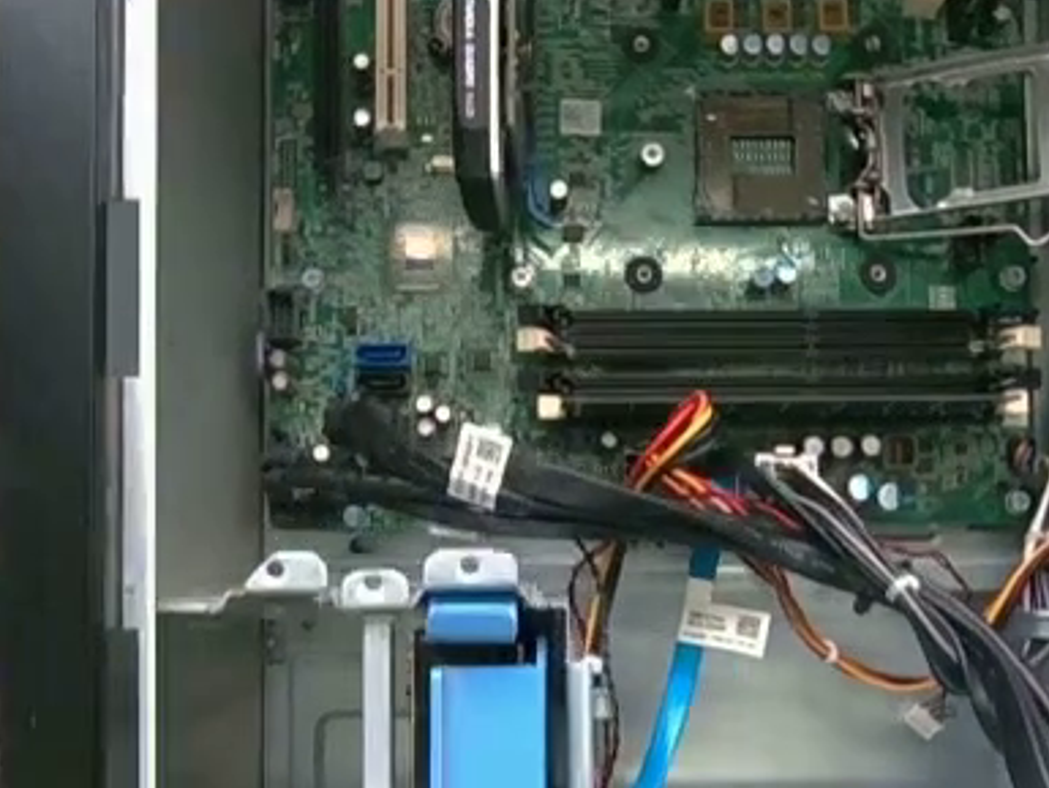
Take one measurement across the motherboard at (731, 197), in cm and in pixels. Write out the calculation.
Real span ≈ 24.2 cm
Edges: (268, 189), (1047, 204)
Span in the image = sqrt((1047 - 268)^2 + (204 - 189)^2) = 779 px
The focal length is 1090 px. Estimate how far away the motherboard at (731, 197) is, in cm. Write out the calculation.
Distance from the camera = focal length * real span / span in the image = 1090 * 24.2 / 779 = 33.9 cm
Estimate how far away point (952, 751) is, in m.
0.358
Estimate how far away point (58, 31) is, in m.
0.186
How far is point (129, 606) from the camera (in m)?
0.190
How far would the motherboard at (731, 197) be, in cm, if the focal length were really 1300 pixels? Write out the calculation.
Distance from the camera = focal length * real span / span in the image = 1300 * 24.2 / 779 = 40.4 cm
